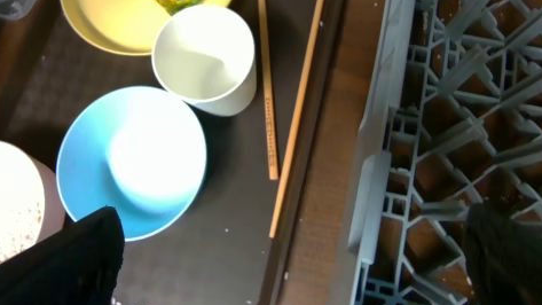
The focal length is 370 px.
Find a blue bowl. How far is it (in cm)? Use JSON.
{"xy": [136, 109], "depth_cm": 32.3}
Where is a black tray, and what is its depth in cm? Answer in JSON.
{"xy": [203, 266], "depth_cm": 30.6}
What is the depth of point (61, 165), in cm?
28.8
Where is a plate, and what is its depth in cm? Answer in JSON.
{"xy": [117, 17], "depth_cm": 37.7}
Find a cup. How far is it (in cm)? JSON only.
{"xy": [203, 54], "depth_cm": 33.2}
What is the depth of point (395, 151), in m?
0.314
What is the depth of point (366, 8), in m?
0.368
